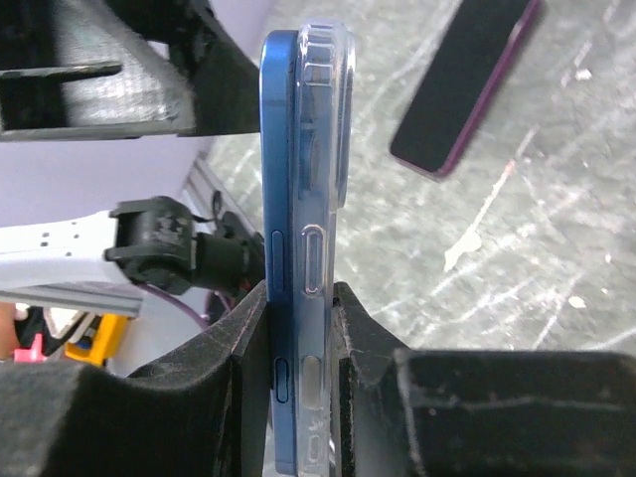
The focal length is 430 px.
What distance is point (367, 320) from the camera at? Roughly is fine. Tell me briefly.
10 cm, roughly.
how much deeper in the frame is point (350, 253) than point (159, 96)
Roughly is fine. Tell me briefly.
Around 24 cm deeper.
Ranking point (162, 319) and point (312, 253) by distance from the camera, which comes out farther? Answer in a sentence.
Point (162, 319) lies farther out.
